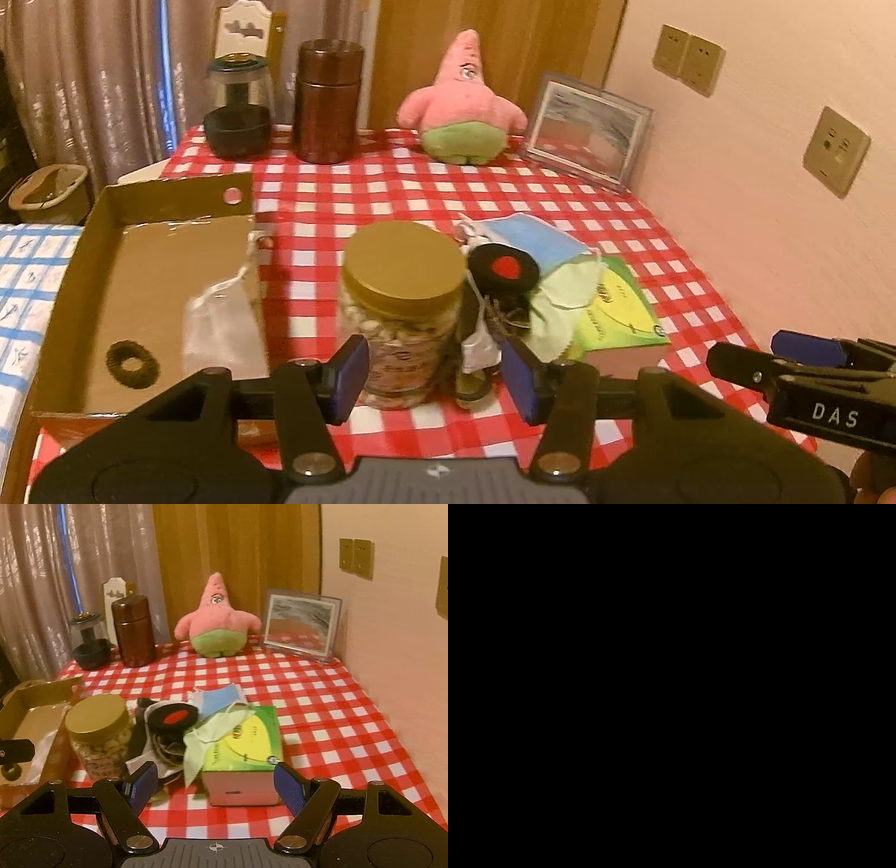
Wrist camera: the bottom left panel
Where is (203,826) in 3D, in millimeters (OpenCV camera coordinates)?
(-26, 185, 309)

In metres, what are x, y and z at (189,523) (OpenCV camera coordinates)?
(-0.097, -0.484, 0.665)

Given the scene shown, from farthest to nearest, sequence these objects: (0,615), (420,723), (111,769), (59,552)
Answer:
1. (0,615)
2. (59,552)
3. (420,723)
4. (111,769)

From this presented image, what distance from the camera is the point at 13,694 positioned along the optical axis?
515 mm

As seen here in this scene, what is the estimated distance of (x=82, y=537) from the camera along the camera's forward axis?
1332 mm

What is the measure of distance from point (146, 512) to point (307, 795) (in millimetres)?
1696

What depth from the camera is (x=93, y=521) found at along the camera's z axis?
1286 millimetres

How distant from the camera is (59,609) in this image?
1552mm

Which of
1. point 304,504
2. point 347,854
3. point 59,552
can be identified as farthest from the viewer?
point 59,552

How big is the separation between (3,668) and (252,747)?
2493 mm

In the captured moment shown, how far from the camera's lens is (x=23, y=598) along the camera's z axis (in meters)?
1.460

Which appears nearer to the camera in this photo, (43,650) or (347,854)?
(347,854)

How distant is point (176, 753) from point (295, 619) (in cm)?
50.3

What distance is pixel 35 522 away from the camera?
3.892 ft

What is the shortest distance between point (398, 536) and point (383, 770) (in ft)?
1.356

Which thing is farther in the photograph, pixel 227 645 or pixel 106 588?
pixel 106 588

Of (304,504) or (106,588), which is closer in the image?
(304,504)

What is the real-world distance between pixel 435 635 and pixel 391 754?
8.53 inches

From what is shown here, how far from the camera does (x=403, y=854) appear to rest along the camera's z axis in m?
0.042

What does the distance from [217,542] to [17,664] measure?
210.6 centimetres

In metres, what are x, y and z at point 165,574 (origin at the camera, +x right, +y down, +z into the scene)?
(-0.180, -0.350, 0.746)

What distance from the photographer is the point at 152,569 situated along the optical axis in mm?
1484

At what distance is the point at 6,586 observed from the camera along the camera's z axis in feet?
4.594
